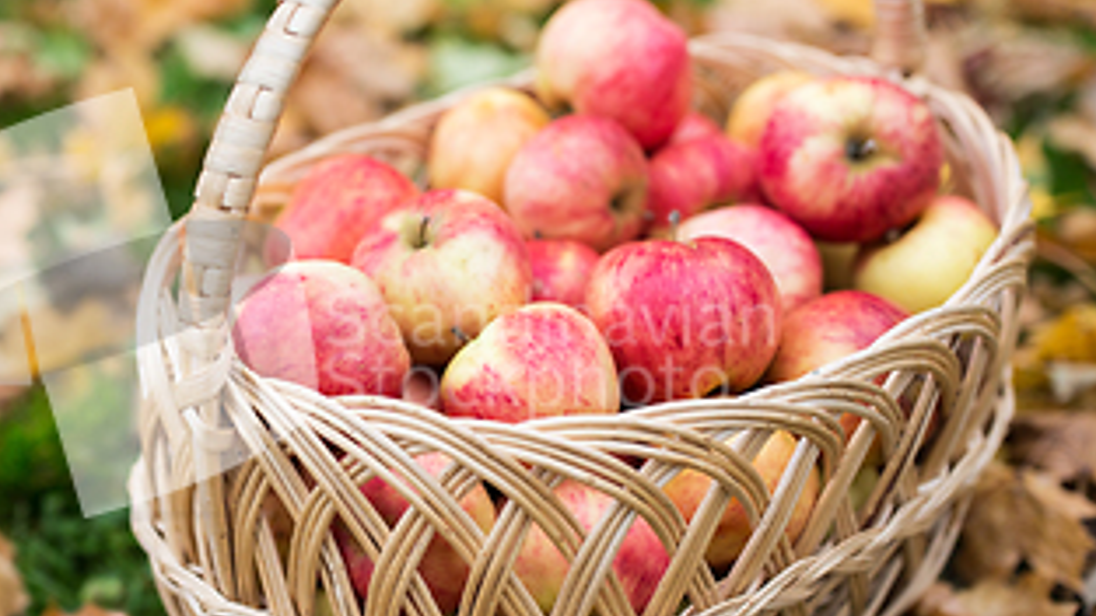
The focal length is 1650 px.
width of the red apple at (684,316) in millimetres?
=> approx. 64 mm
